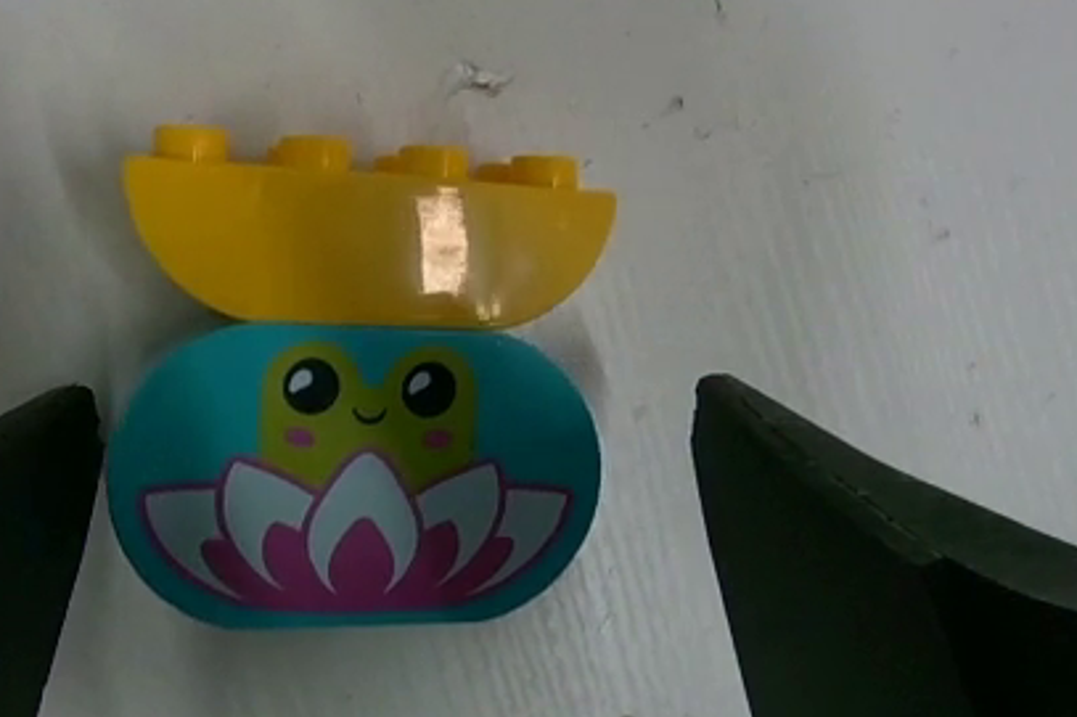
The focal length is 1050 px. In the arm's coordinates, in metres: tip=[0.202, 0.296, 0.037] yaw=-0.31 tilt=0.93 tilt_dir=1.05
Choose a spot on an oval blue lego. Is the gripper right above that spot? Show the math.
Oval blue lego: pixel (305, 474)
Where the gripper would land: (395, 404)
Error right in the picture ≈ -0.015 m
Error up in the picture ≈ -0.006 m
Picture right, in the arm's axes = (cos(yaw), sin(yaw)) = (cos(-0.31), sin(-0.31)) = (0.952, -0.305)
Picture up, in the arm's axes = (-sin(yaw), cos(yaw)) = (0.305, 0.952)
Move = error right × picture right + error up × picture up = -0.015 × (0.952, -0.305) + (-0.006) × (0.305, 0.952) = (-0.016, -0.001) m
Target = tip + move = (0.202, 0.296) + (-0.016, -0.001) = (0.186, 0.295) m
Length of the move = √((-0.016)² + (-0.001)²) = 0.016 m
Lined up (within 0.02 m)? 0.016 < 0.02, so yes
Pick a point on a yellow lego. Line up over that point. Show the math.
Yellow lego: pixel (295, 236)
Where the gripper would land: (395, 404)
Error right in the picture ≈ -0.016 m
Error up in the picture ≈ 0.023 m
Picture right, in the arm's axes = (cos(yaw), sin(yaw)) = (cos(-0.31), sin(-0.31)) = (0.952, -0.305)
Picture up, in the arm's axes = (-sin(yaw), cos(yaw)) = (0.305, 0.952)
Move = error right × picture right + error up × picture up = -0.016 × (0.952, -0.305) + 0.023 × (0.305, 0.952) = (-0.008, 0.027) m
Target = tip + move = (0.202, 0.296) + (-0.008, 0.027) = (0.194, 0.323) m
Length of the move = √((-0.008)² + 0.027²) = 0.028 m
Lined up before the move (within 0.02 m)? 0.028 ≥ 0.02, so no
